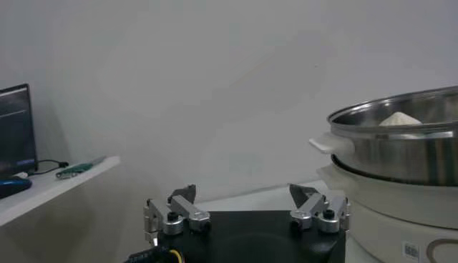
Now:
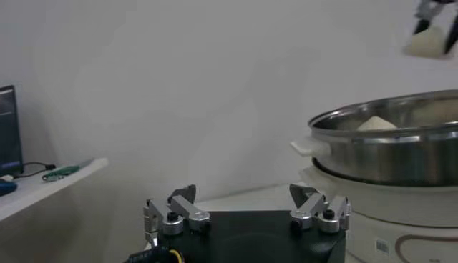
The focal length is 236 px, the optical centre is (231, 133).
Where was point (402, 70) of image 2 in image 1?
[424, 64]
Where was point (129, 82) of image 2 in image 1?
[140, 80]
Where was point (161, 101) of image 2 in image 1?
[172, 99]
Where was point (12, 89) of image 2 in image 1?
[26, 88]
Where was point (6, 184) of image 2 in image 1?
[21, 181]
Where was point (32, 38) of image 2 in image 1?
[46, 37]
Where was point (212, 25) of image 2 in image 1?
[224, 20]
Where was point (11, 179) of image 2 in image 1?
[25, 176]
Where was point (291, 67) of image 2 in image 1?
[306, 63]
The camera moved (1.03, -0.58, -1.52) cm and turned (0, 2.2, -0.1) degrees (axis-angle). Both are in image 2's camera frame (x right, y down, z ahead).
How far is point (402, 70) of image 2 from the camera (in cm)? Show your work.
In image 1: (424, 64)
Lens distortion: small
With the camera's turn undone = (424, 64) rotated by (0, -2.2, 0.1) degrees = (409, 66)
Disparity in x = 409 − 402 = 7 px, too small to triangulate
Depth by eye ≈ 66.6 cm
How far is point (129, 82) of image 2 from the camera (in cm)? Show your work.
In image 1: (140, 80)
Lens distortion: small
With the camera's turn undone = (140, 80) rotated by (0, -2.2, 0.1) degrees = (130, 79)
Disparity in y = 79 − 82 = -3 px, too small to triangulate
Depth by eye ≈ 68.0 cm
